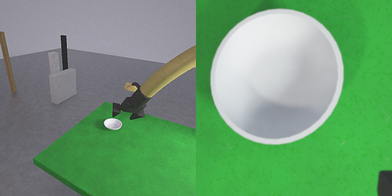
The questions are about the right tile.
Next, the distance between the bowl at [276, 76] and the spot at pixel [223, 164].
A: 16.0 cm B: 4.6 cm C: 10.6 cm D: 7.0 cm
D: 7.0 cm
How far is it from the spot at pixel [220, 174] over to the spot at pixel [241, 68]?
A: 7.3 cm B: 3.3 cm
A: 7.3 cm
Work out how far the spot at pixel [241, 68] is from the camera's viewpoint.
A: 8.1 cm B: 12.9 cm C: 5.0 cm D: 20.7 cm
D: 20.7 cm
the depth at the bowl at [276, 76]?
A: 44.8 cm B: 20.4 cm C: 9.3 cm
B: 20.4 cm
